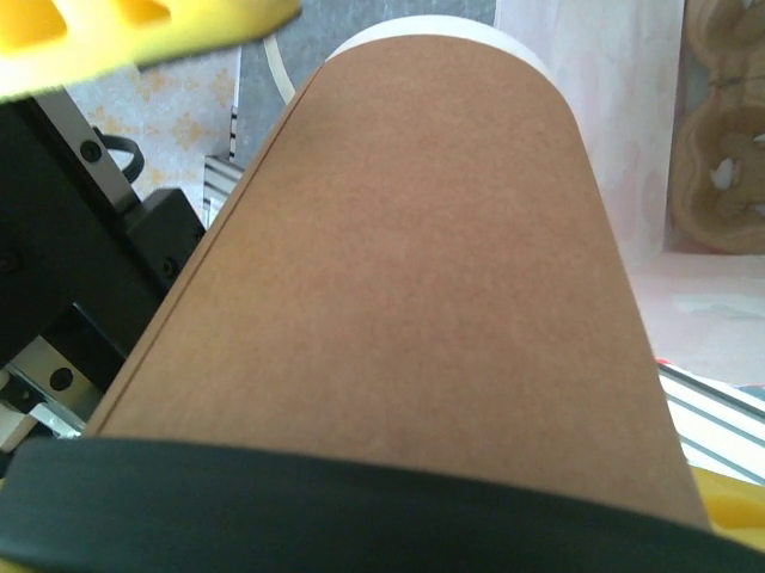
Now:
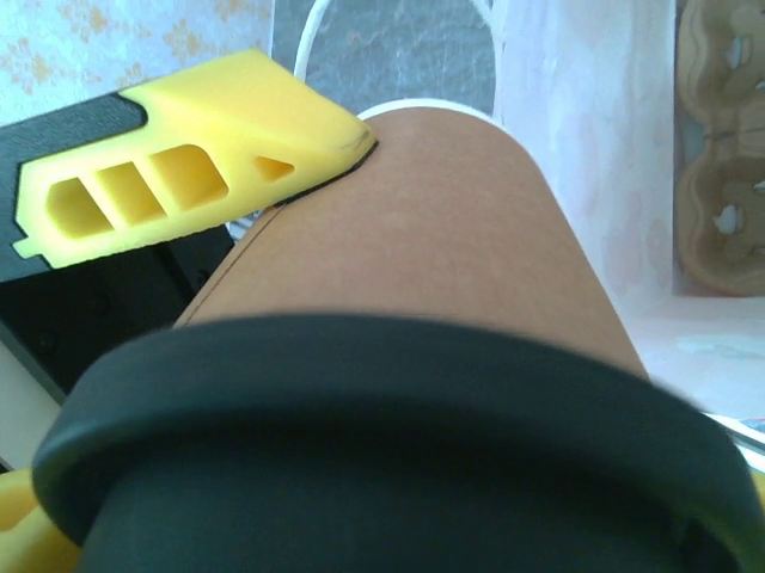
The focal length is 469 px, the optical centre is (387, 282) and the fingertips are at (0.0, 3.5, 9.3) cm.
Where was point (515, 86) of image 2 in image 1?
[517, 11]
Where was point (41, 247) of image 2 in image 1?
out of view
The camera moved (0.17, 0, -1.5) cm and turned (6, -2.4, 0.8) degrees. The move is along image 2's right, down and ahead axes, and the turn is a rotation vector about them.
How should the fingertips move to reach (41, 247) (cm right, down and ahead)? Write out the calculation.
Match in image 1: out of view, so can't triangulate
Estimated depth ≈ 9.1 cm
Right of the camera = (x − centre x) × depth ÷ focal length = (41 − 387) × 9.1 ÷ 469 = -6.7 cm
Down from the camera = (y − centre y) × depth ÷ focal length = (247 − 282) × 9.1 ÷ 469 = -0.7 cm
Offset = (right, down, depth) − fingertips = (-6.7, -0.7, 9.1) − (0.0, 3.5, 9.3) = (-6.7, -4.2, -0.2) cm
Between the fingers? no
